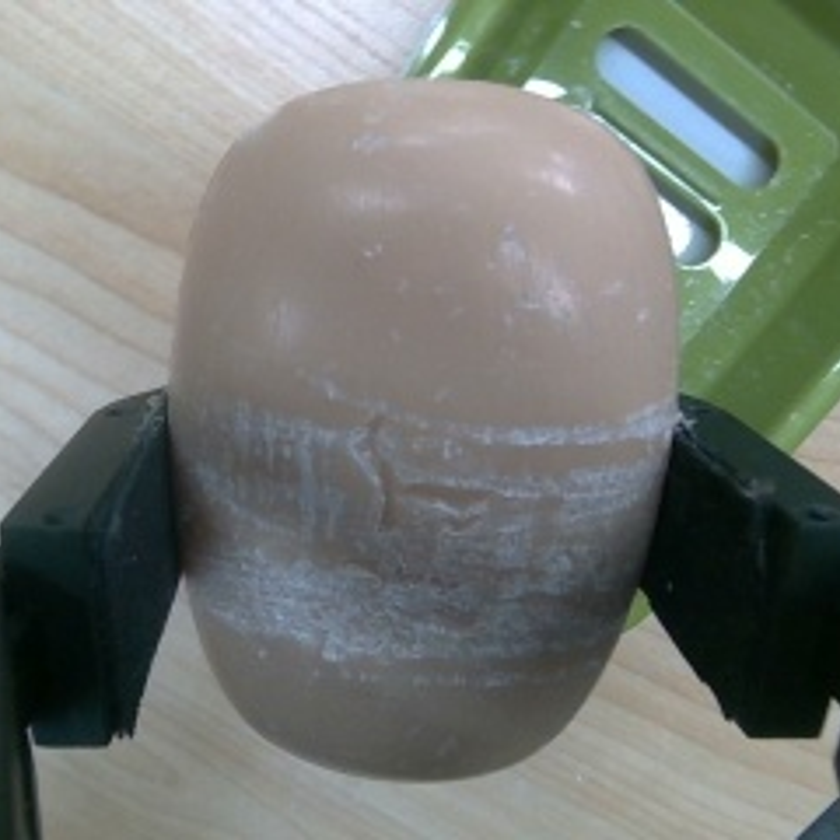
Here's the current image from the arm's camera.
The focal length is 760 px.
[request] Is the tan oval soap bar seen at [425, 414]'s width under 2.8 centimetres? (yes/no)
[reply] no
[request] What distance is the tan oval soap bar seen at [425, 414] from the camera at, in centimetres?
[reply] 7.7
